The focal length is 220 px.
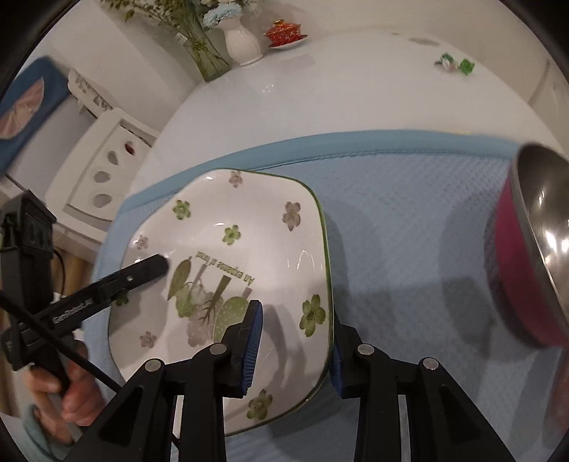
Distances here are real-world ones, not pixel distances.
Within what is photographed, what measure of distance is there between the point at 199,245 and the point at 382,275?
143 millimetres

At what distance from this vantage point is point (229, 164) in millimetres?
225

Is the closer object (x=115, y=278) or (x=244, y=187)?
(x=115, y=278)

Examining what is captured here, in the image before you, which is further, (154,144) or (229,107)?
(154,144)

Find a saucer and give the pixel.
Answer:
(290, 44)

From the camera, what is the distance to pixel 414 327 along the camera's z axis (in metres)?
0.111

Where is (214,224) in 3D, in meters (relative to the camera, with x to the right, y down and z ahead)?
(-0.059, -0.023, 0.176)

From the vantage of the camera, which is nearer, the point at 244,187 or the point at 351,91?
the point at 244,187

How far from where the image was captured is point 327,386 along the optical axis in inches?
4.54

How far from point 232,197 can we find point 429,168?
16.4cm

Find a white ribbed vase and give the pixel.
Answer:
(244, 46)

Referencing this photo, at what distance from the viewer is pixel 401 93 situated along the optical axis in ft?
0.657

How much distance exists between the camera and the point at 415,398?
0.182 feet

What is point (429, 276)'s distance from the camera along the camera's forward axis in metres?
0.118

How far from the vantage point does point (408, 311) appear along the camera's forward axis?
0.116m

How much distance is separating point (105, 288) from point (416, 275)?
20.3 centimetres

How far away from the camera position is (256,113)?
27.8cm

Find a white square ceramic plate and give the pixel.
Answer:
(248, 248)

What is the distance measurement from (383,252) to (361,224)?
2.6cm

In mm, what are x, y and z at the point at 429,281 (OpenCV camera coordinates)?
(90, 19, 117)
